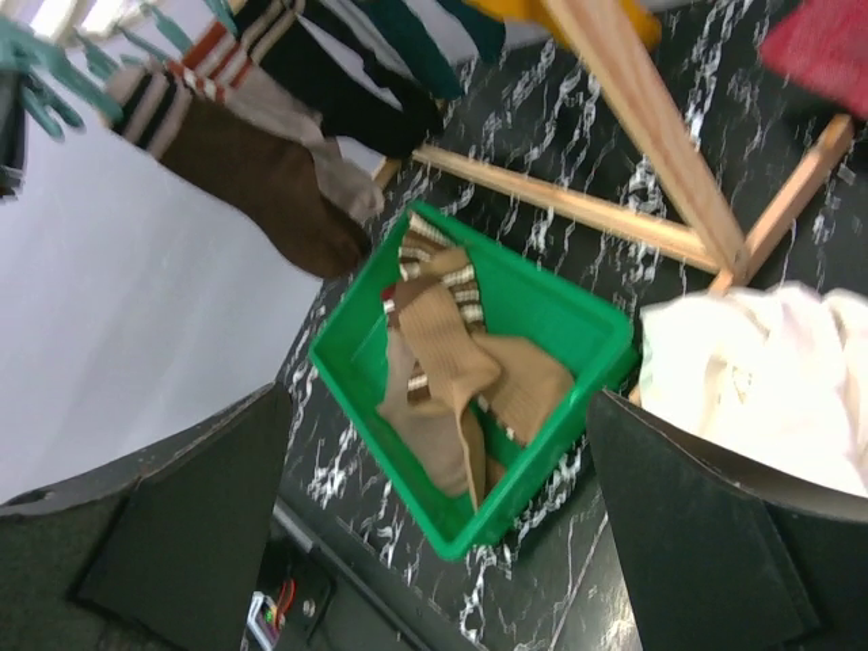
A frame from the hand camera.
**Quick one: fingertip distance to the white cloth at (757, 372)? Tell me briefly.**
Something like 25.1 centimetres.

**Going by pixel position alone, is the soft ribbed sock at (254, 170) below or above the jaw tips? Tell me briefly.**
The soft ribbed sock at (254, 170) appears above the jaw tips in the shot.

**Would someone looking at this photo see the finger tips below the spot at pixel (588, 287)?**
Yes.

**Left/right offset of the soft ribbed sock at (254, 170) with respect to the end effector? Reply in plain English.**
For the soft ribbed sock at (254, 170): 17.5 centimetres to the left.

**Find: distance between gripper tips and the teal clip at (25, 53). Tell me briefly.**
Close to 44.2 centimetres.

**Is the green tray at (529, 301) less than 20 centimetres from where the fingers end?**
no

